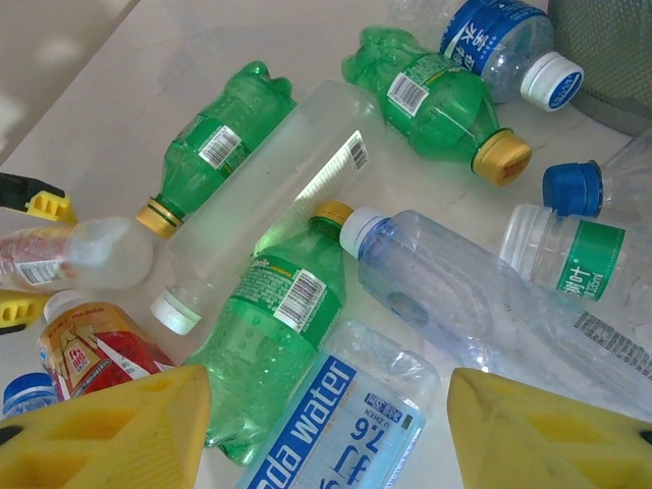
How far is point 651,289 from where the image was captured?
170 millimetres

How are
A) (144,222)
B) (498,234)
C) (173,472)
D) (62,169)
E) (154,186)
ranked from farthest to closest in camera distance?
1. (62,169)
2. (154,186)
3. (144,222)
4. (498,234)
5. (173,472)

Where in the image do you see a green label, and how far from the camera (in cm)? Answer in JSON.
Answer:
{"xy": [581, 256], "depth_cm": 18.3}

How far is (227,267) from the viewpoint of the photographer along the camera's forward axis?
0.793 ft

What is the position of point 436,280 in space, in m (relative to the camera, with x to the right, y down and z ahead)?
(0.056, 0.018, 0.198)

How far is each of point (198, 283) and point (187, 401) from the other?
0.172 metres

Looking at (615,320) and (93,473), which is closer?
(93,473)

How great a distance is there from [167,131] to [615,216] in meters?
0.394

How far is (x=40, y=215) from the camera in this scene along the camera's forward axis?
0.294 metres

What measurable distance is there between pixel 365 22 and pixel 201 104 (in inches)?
7.47

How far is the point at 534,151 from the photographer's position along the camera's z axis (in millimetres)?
269

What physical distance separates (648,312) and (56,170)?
21.12 inches

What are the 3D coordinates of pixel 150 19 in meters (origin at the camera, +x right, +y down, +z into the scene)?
(-0.251, -0.325, 0.573)

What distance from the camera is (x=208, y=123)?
30.1 centimetres

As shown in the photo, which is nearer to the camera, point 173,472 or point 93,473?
point 93,473

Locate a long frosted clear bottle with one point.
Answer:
(270,195)

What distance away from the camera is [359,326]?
0.198m

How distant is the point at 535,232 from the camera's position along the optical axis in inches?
7.69

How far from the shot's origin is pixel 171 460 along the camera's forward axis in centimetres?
7.4
